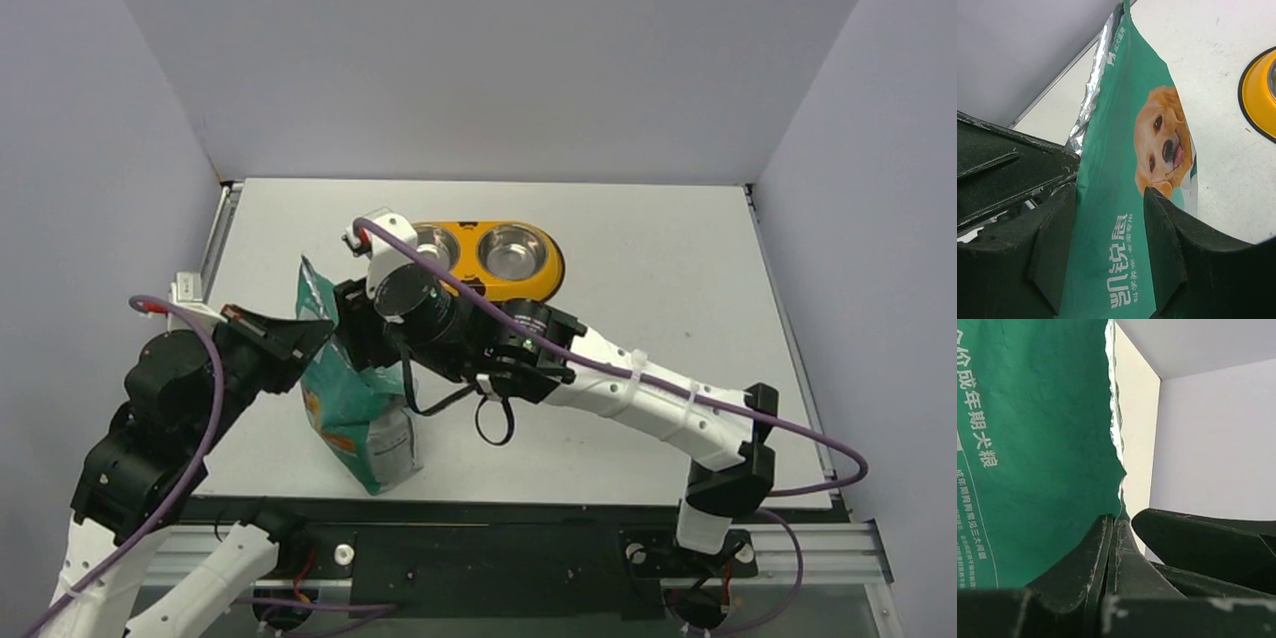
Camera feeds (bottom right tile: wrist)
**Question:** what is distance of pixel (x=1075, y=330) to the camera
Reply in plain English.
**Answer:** Pixel (x=1075, y=330) sits about 141 mm away.

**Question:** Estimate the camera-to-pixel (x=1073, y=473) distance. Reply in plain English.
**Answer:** Pixel (x=1073, y=473) sits about 160 mm away.

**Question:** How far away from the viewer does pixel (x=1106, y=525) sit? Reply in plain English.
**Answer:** Looks like 131 mm.

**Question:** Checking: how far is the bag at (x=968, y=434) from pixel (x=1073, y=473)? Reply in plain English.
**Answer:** The distance is about 54 mm.

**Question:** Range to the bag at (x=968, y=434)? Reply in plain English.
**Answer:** Approximately 172 mm.

